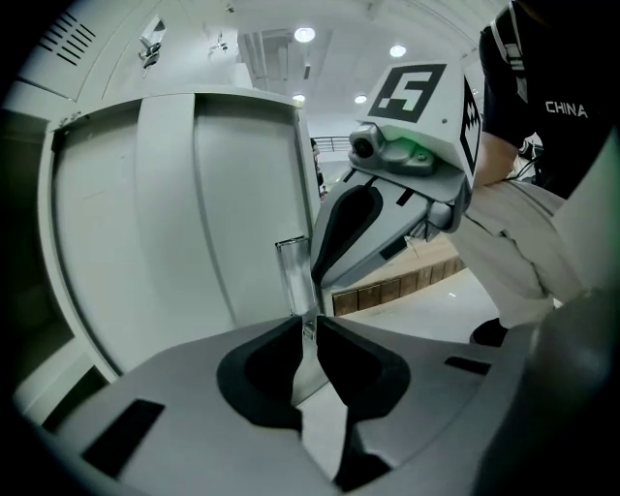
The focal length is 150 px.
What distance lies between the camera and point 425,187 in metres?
0.075

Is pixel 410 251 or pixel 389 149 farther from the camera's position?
pixel 410 251

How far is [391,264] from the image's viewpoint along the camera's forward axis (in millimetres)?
546

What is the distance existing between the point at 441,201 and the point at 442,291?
61.5cm

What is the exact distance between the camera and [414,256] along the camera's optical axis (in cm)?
57.4

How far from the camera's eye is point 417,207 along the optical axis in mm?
78

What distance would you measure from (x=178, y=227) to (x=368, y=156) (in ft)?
0.963

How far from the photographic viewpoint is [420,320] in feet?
1.221

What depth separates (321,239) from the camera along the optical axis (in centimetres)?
12.5

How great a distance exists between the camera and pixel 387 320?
0.406m

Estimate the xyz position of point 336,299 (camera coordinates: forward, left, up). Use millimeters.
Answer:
(453, -87, -170)

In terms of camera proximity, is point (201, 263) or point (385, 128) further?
point (201, 263)

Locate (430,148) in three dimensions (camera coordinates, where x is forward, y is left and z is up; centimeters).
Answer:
(6.8, -7.8, 6.4)

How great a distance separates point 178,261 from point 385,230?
0.943 ft

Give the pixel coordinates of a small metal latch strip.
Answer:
(294, 275)

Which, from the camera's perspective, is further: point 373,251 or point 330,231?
point 330,231

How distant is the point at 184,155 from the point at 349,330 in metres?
0.386

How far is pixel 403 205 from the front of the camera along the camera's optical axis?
8.5 centimetres
